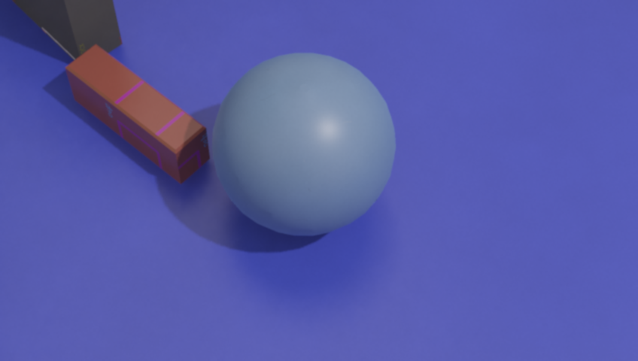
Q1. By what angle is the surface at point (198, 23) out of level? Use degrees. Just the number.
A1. 0

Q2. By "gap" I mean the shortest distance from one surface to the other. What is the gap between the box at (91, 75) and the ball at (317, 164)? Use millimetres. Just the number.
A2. 7

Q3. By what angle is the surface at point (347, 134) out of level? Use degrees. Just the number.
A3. 37

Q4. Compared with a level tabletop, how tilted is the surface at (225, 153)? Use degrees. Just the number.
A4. 65

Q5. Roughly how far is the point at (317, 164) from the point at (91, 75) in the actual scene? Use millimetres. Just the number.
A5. 96

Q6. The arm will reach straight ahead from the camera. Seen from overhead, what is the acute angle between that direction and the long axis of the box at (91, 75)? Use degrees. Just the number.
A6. 51

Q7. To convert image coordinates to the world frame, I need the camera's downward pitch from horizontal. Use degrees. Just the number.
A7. 57

